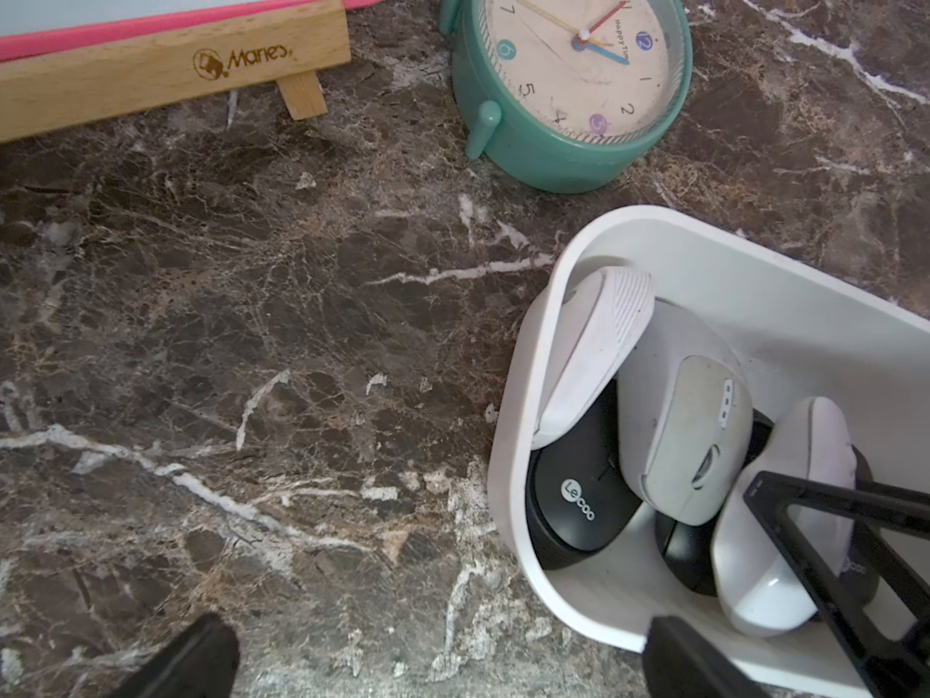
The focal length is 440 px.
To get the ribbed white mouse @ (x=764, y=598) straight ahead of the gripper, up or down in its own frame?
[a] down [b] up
a
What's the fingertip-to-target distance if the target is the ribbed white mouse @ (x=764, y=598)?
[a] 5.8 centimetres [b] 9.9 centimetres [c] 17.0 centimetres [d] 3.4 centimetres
c
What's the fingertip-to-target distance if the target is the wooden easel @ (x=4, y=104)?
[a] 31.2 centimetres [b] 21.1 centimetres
b
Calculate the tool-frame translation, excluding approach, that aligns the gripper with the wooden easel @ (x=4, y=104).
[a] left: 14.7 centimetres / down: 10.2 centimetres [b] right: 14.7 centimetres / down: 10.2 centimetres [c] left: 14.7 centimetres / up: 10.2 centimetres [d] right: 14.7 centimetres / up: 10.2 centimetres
c
